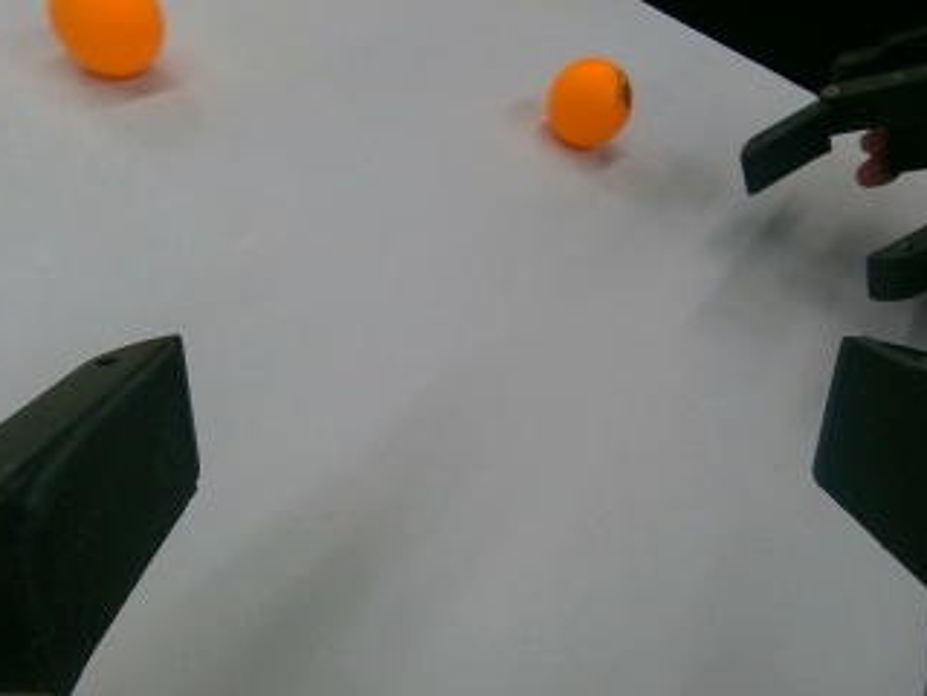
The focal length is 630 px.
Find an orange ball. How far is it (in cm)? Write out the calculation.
Pixel: (592, 94)
Edges: (589, 59), (589, 146)
Apparent size = 146 - 59 = 87 px
True size ≈ 3.9 cm
Depth = focal length · true size / apparent size = 630 · 3.9 / 87 = 28.2 cm
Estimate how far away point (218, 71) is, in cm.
27.4
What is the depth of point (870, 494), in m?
0.083
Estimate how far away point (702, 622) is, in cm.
17.5
